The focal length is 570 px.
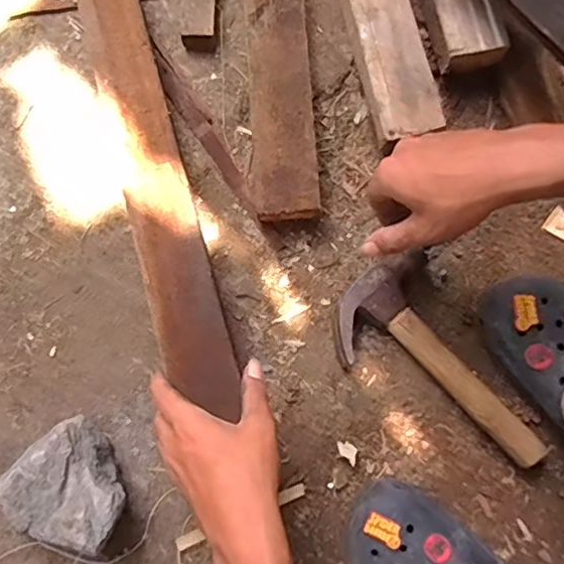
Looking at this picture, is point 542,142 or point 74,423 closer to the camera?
point 542,142

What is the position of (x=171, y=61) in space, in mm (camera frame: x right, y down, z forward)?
(-113, -225, 570)

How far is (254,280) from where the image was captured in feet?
1.82

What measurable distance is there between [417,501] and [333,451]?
0.08m

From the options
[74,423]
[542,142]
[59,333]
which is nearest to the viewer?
[542,142]

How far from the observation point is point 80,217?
551 millimetres

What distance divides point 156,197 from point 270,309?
0.493 ft

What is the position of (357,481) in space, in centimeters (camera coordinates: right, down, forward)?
(6.9, 18.4, 55.0)

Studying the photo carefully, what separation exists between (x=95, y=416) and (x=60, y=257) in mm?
153

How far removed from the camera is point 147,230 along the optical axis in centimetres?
50.5

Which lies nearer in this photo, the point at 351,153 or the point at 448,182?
the point at 448,182

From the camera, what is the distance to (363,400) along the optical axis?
0.54 m

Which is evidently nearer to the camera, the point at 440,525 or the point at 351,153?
the point at 440,525

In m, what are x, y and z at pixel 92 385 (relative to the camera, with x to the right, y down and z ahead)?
(-0.175, 0.094, 0.530)

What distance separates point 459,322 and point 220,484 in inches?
11.16

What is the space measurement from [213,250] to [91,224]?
0.12 meters

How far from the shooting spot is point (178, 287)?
19.54 inches

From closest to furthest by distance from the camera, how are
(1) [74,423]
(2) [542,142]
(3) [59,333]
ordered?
(2) [542,142] → (1) [74,423] → (3) [59,333]

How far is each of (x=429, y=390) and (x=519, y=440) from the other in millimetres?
84

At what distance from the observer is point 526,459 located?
1.696ft

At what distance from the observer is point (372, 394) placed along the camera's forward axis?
541 millimetres

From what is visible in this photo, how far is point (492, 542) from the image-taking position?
544 millimetres

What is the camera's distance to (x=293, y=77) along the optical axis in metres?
0.54
